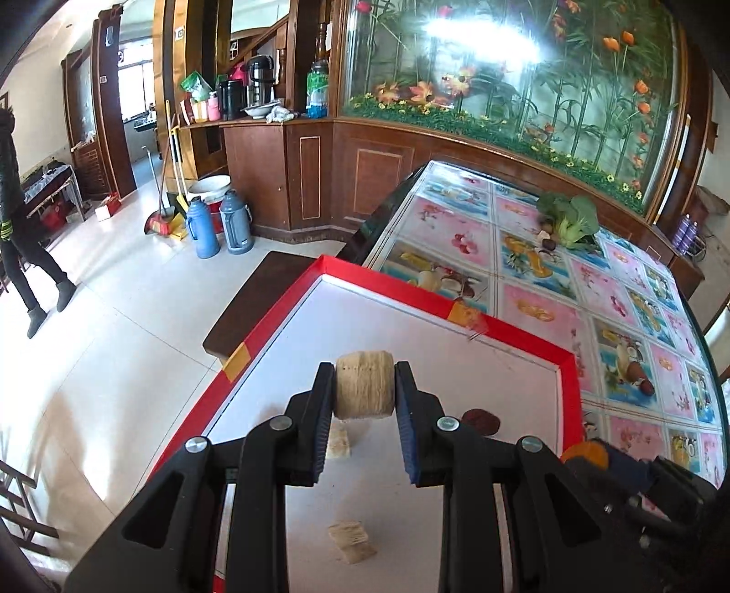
Roughly how much farther back than the spot at (461,409) is the spot at (212,236)? (Unit: inches) Reply in plain English. -> My estimate is 46.3 inches.
For the spot at (481,403) and the spot at (576,318), whose distance to the camera is larger? Reply in plain English. -> The spot at (576,318) is more distant.
Depth of the spot at (269,73) from the viewer? (Unit: inches) Reply in plain English. -> 43.6 inches, roughly.
